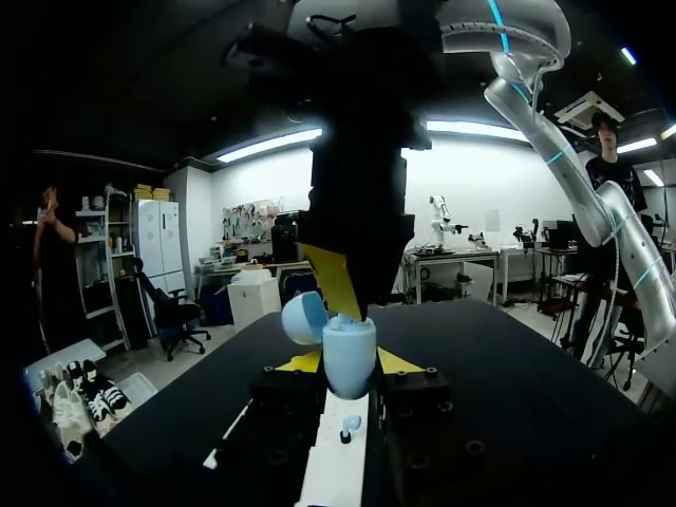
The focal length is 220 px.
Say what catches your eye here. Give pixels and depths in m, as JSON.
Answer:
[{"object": "earbud case", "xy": [351, 354], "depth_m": 0.105}]

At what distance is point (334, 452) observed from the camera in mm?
163

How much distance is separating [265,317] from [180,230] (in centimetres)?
336.4

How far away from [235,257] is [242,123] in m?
2.173

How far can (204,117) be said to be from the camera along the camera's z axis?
241.6 centimetres

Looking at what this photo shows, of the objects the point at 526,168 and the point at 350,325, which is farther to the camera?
the point at 526,168

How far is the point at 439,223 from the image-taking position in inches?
98.34

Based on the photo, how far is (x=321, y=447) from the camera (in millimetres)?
171

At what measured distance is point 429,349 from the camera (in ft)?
1.240

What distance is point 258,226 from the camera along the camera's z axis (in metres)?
3.225

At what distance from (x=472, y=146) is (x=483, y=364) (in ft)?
11.963

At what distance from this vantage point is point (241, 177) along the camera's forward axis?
3.251 meters

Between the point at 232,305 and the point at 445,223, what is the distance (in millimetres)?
2583

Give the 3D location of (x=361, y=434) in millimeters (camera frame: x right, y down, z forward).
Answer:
(9, 180, 189)

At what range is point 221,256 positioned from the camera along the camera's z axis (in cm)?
318.7

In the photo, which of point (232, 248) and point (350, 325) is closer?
point (350, 325)

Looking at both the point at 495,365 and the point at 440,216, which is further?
the point at 440,216

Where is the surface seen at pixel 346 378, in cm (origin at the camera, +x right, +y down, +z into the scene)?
(-0.3, 5.8, 10.6)
